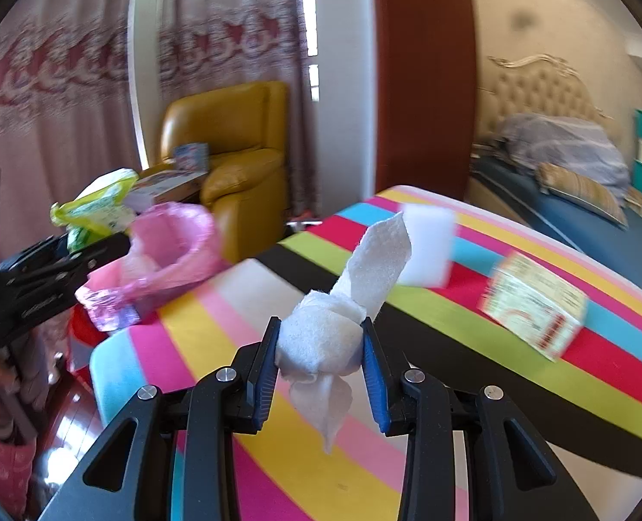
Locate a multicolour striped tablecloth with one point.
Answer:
(447,341)

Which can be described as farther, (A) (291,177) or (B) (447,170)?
(A) (291,177)

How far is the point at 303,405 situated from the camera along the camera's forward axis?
0.333 feet

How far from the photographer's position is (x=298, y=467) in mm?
127

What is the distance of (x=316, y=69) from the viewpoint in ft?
3.853

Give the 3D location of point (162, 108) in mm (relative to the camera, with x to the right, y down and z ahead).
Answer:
(-1098, -1059, 1379)

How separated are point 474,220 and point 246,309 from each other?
1.184 feet

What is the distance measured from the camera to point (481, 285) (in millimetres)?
252

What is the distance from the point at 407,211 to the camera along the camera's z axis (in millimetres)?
225

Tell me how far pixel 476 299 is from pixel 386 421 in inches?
8.79

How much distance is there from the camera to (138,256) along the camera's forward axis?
14.54 inches

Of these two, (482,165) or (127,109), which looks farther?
(482,165)

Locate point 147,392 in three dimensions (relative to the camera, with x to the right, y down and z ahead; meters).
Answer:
(-0.052, 0.040, 0.060)

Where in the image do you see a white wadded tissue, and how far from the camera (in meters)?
(321, 341), 0.097 meters

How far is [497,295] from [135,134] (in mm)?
1759

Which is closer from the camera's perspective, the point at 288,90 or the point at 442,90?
the point at 442,90

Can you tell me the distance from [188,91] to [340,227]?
181.2cm

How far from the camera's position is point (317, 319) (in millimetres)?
104

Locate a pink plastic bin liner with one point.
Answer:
[166,243]

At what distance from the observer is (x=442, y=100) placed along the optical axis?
519 millimetres
